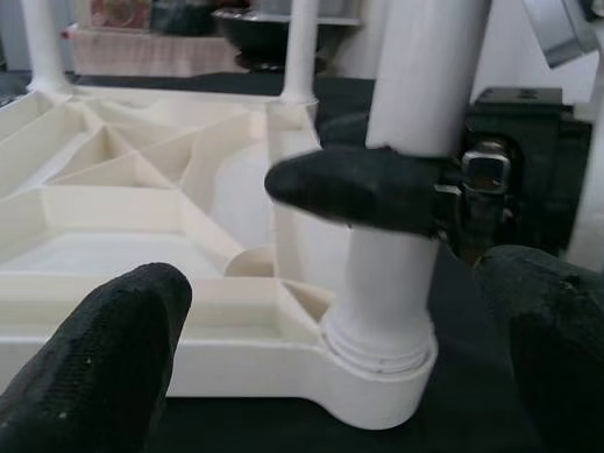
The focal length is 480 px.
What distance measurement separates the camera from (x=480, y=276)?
10.1cm

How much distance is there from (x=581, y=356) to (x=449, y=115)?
4.30 inches

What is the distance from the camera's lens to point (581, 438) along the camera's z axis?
0.07 meters

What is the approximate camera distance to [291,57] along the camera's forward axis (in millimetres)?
651

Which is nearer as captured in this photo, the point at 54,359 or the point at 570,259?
the point at 54,359

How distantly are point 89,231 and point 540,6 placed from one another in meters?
0.29

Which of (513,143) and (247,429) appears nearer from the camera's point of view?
(513,143)

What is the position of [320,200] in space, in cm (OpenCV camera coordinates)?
(0.7, -0.9, 16.5)

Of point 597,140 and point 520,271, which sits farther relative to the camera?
point 597,140

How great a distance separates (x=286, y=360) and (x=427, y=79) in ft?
0.44

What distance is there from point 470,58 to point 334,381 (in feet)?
0.47

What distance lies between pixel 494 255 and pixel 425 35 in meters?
0.10

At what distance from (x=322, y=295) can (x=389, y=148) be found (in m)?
0.09

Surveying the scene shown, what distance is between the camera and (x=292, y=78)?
64.9cm

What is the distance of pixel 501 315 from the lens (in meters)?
0.09

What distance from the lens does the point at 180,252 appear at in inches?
12.37

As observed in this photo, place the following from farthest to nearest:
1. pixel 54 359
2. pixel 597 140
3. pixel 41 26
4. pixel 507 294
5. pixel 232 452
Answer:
1. pixel 41 26
2. pixel 232 452
3. pixel 597 140
4. pixel 507 294
5. pixel 54 359

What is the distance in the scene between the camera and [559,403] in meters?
0.07

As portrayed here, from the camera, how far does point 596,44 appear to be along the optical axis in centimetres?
12.3

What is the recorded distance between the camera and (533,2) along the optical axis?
13.0 centimetres

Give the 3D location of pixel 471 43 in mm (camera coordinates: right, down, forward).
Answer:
(57, -61, 158)

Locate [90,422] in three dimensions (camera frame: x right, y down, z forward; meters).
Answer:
(-0.027, 0.025, 0.060)

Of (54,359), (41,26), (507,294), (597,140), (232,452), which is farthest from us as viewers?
(41,26)
